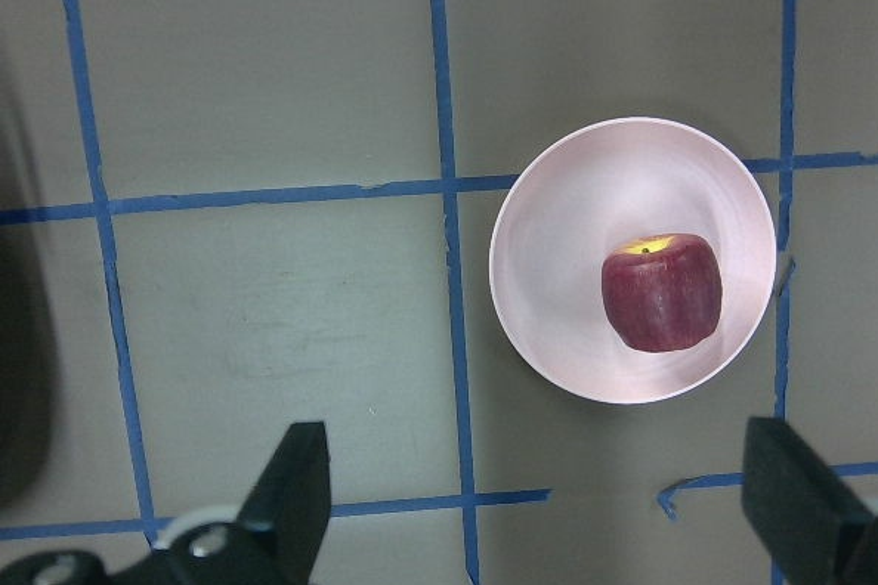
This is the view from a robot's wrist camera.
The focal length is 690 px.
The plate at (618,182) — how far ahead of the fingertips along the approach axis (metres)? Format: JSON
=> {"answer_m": 0.337}
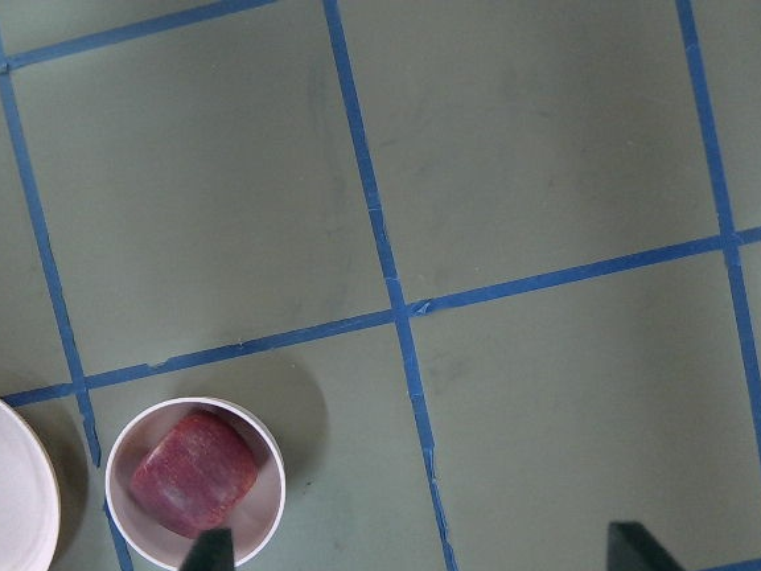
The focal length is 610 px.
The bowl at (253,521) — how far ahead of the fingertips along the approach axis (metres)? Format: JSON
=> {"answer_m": 0.255}
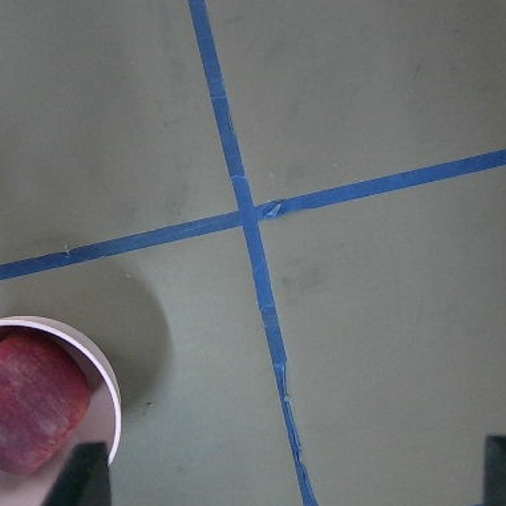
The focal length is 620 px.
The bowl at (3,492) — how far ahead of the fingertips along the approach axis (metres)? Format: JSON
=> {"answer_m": 0.194}
